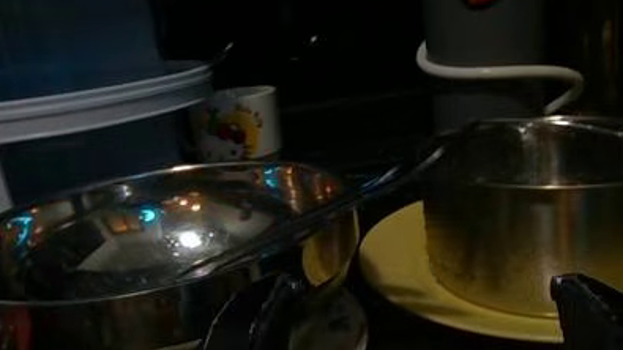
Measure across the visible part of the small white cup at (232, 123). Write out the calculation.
Real size ≈ 7.3 cm
Opposite edges: (194, 127), (278, 119)
Size in the image = √((278 - 194)² + (127 - 119)²) = 84 px
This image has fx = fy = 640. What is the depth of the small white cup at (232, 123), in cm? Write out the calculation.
Distance from the camera = focal length · real size / size in the image = 640 · 7.3 / 84 = 55.6 cm
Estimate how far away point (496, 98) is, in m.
0.587
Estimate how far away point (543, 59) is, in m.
0.603
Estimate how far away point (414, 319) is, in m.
0.316
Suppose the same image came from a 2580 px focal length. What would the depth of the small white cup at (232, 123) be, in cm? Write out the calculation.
Distance from the camera = focal length · real size / size in the image = 2580 · 7.3 / 84 = 224.2 cm
